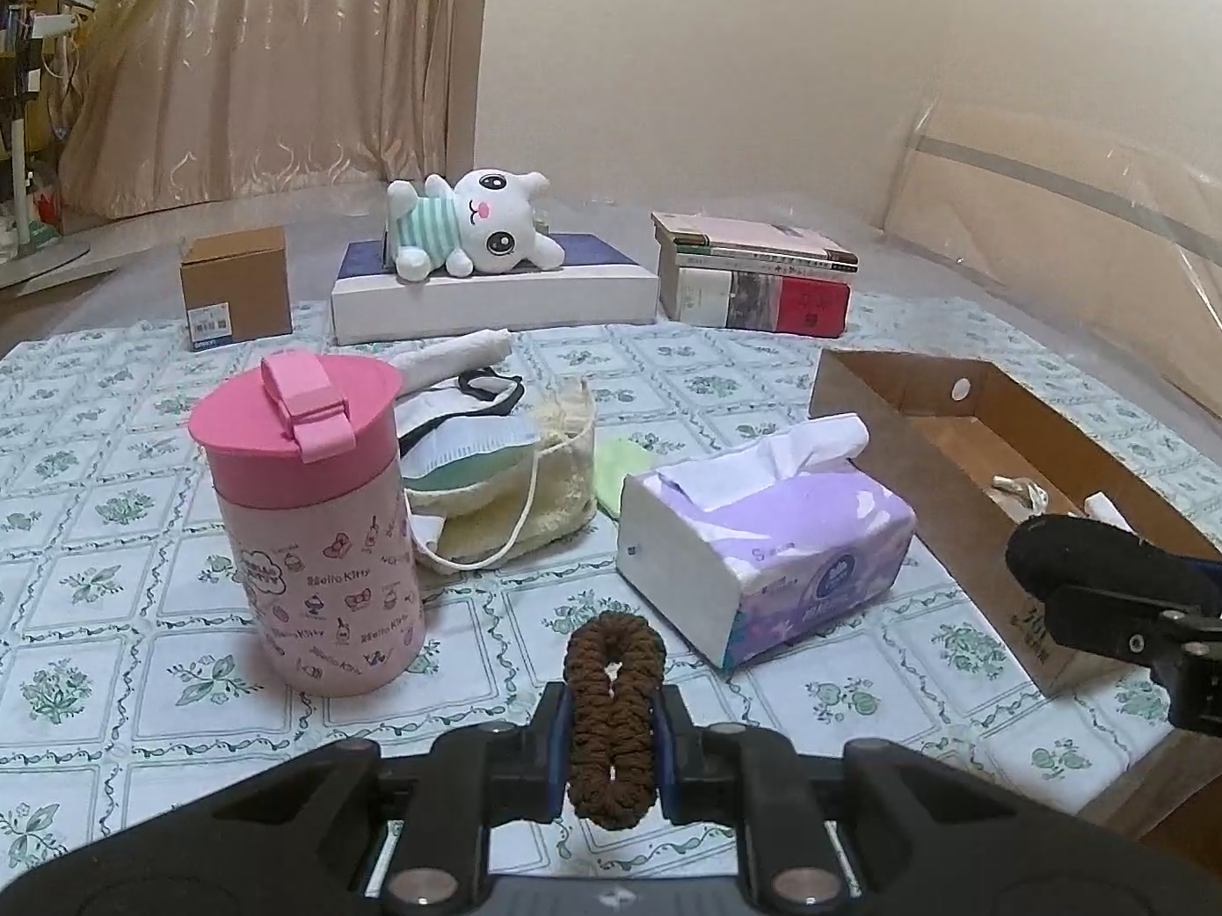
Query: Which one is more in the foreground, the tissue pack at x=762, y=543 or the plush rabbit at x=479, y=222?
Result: the tissue pack
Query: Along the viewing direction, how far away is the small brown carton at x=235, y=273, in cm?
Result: 57.2 cm
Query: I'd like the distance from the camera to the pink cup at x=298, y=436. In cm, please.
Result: 20.5 cm
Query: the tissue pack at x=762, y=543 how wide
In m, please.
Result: 0.101 m
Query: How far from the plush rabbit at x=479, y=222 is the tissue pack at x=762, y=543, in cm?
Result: 49.9 cm
